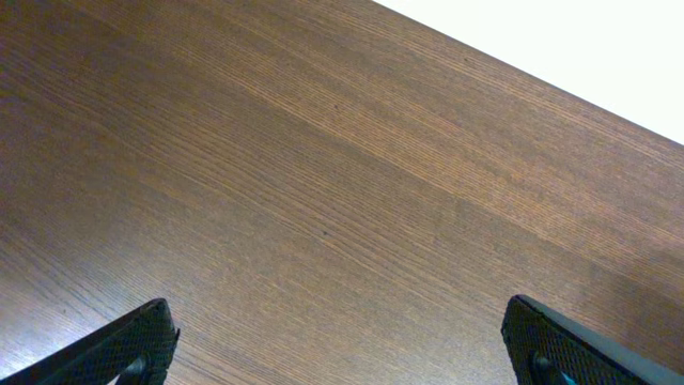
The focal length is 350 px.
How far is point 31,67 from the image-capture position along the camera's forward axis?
1.201 ft

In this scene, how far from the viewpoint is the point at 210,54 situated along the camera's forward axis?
366 millimetres

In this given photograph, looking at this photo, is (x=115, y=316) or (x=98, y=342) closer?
(x=98, y=342)

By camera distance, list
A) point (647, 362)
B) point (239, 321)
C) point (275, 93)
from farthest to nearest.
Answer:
point (275, 93), point (239, 321), point (647, 362)

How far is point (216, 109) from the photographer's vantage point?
360 millimetres

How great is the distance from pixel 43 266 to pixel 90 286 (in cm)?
5.3

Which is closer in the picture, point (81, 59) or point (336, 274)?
point (336, 274)

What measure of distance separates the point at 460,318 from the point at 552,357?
0.28 m

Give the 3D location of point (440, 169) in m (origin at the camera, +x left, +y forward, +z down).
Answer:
(-0.098, 0.351, -0.024)

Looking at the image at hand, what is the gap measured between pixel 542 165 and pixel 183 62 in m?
0.39

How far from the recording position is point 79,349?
0.215ft

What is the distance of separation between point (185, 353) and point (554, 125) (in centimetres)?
43.5

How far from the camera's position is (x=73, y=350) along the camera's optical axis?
0.07m

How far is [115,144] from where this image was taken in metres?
0.36

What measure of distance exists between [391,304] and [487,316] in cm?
9.4

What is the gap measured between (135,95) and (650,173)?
1.761 ft

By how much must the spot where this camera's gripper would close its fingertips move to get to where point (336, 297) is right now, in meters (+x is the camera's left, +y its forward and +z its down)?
(0.006, 0.245, 0.068)

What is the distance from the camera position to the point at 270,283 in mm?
342

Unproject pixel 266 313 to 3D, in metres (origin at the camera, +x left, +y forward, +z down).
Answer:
(0.075, 0.339, 0.118)

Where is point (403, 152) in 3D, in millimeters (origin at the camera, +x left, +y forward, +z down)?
(-61, 353, -42)

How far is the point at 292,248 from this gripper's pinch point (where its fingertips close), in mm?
256

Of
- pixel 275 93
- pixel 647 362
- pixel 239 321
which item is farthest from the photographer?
pixel 275 93

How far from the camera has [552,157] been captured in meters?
0.35

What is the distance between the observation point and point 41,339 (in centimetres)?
33.8

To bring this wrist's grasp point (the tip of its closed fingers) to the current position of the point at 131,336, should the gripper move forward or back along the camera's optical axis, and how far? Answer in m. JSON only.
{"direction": "back", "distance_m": 0.019}

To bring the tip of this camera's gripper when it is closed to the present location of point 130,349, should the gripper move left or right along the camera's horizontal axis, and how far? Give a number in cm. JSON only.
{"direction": "left", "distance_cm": 4.6}

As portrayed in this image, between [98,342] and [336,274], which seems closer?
[98,342]
